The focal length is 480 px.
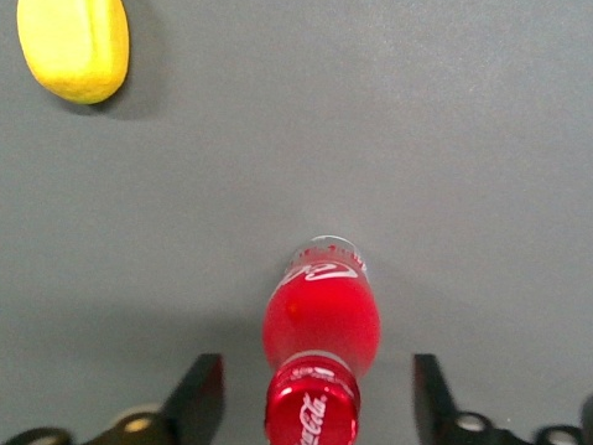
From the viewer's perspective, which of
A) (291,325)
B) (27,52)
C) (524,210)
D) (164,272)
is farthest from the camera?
(164,272)

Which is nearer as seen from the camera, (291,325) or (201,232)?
(291,325)

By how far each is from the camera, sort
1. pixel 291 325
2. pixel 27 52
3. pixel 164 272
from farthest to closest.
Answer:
pixel 164 272 → pixel 27 52 → pixel 291 325

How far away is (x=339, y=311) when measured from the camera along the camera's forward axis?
176 millimetres

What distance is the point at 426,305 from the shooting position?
1.010 ft

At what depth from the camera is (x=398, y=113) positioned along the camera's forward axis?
294 millimetres

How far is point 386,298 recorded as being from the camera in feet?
1.01

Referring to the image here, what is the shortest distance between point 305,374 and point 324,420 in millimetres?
13

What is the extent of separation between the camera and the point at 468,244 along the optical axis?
0.30m

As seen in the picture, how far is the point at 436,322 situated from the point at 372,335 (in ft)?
0.46

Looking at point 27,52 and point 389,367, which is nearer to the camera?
point 27,52

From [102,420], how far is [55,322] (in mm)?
73

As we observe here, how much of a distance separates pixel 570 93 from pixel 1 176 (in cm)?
36.4

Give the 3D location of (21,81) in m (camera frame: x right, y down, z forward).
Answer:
(-0.170, -0.088, 0.309)

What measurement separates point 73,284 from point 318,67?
21.0 centimetres

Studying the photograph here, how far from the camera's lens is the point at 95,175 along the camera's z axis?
313mm

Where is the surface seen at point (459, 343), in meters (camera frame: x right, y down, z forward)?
(0.108, 0.081, 0.309)

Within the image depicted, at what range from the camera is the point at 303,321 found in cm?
17.2

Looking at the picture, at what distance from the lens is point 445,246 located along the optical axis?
30.2 cm

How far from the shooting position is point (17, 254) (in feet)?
1.06

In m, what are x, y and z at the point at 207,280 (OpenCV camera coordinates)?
(-0.057, 0.037, 0.316)

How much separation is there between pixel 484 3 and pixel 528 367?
0.24 m

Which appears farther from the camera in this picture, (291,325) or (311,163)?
(311,163)
